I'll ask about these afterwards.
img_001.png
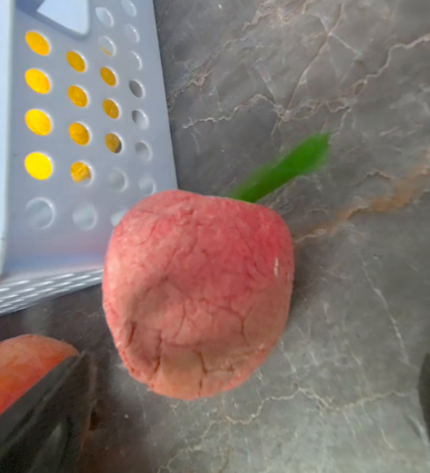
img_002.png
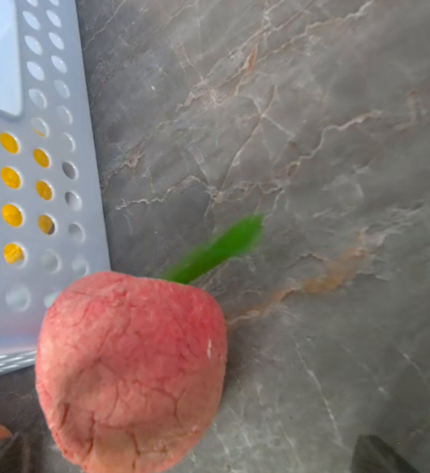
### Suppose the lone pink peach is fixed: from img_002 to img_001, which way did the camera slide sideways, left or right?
left

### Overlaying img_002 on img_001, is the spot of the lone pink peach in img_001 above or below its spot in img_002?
above

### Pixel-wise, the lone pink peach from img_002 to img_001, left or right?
right

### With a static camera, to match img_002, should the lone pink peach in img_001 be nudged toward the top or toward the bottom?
toward the bottom

